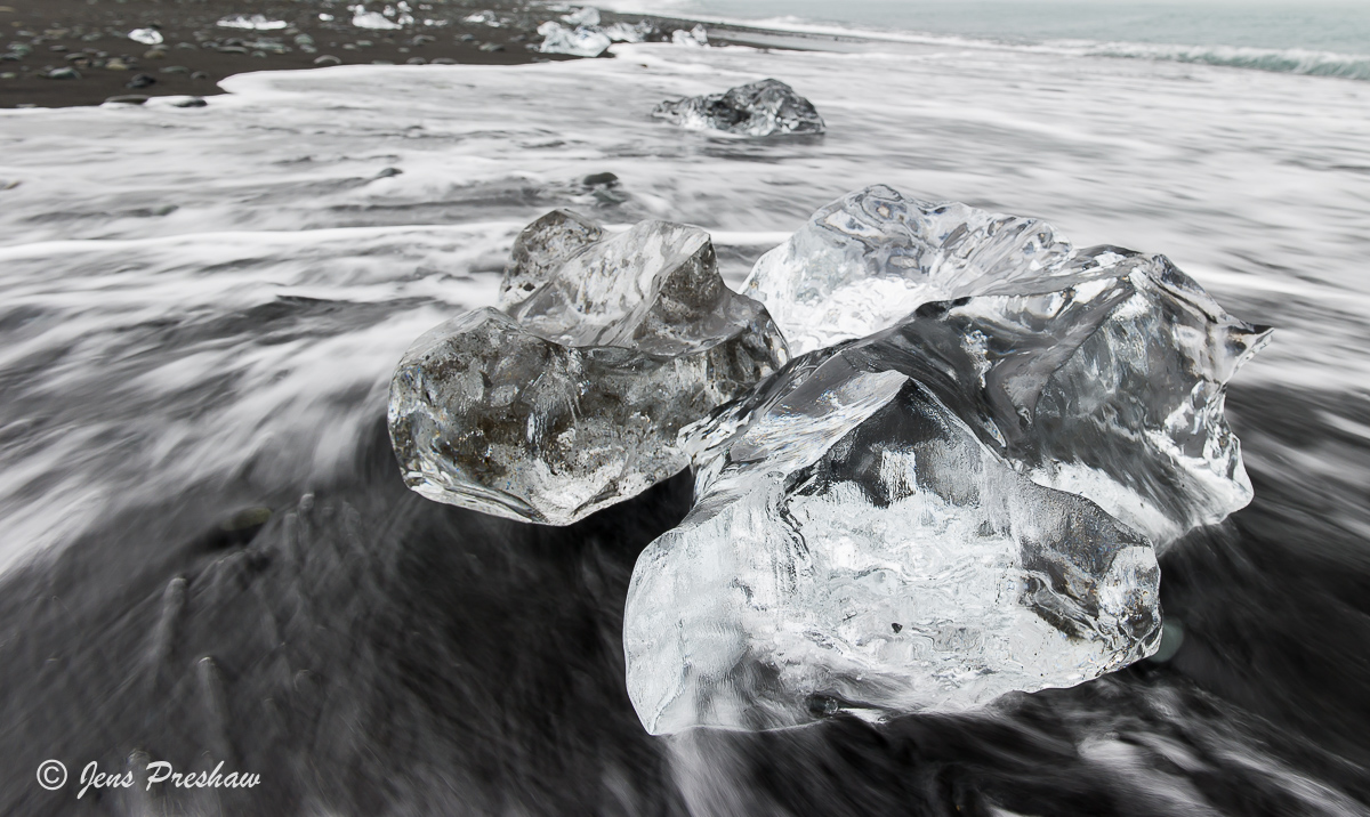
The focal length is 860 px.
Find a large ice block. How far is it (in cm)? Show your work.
Pixel: (937, 472)
Opposite edges: (630, 692), (1200, 292)
Size in pixels = √((1200 − 630)² + (692 − 292)²) = 696 px
Actual size ≈ 68.3 cm
Depth = focal length × actual size / size in pixels = 860 × 68.3 / 696 = 84.4 cm
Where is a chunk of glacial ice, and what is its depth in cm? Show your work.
Pixel: (870, 564)
Opposite edges: (636, 572), (1153, 560)
Size in pixels = √((1153 − 636)² + (572 − 560)²) = 517 px
Actual size ≈ 49.2 cm
Depth = focal length × actual size / size in pixels = 860 × 49.2 / 517 = 81.8 cm
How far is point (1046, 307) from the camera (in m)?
1.032
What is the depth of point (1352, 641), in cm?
96.0
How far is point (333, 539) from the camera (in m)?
1.092
